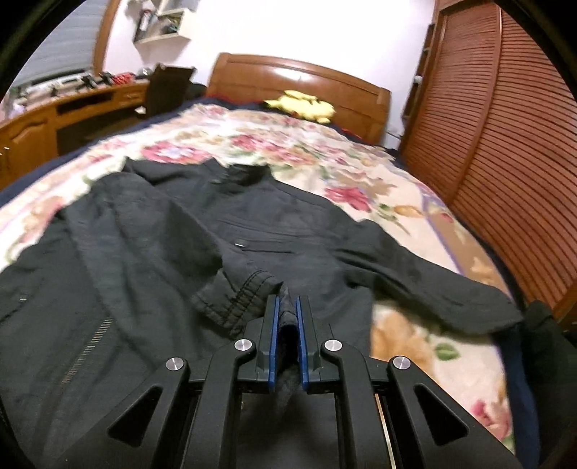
Input: In this picture, how far from the camera is the surface at <238, 318>? Roughly is fine. Use a full sentence.
Output: Looking through the camera, the surface at <238, 318> is about 147 millimeters away.
Input: In this picture, how far from the camera is the surface at <467, 328>? Roughly is fine. Use a full sentence.
Output: Looking through the camera, the surface at <467, 328> is about 263 millimeters away.
Input: In this picture, how far from the camera is the surface at <299, 131>? Roughly is fine. Use a full sentence.
Output: Looking through the camera, the surface at <299, 131> is about 1200 millimeters away.
Input: In this picture, how far from the camera is the surface at <299, 101>? Roughly is fine. Use a full sentence.
Output: Looking through the camera, the surface at <299, 101> is about 1345 millimeters away.
Input: In this picture, how far from the camera is the surface at <462, 186>? Roughly is fine. Use a full sentence.
Output: Looking through the camera, the surface at <462, 186> is about 690 millimeters away.
Input: In this picture, how far from the camera is the surface at <426, 143>? Roughly is fine. Use a full sentence.
Output: Looking through the camera, the surface at <426, 143> is about 1010 millimeters away.
Input: What's the range from the camera to the surface at <436, 243>? Roughly is fine. Use a full sentence.
Output: The z-distance from the camera to the surface at <436, 243> is 495 millimeters.
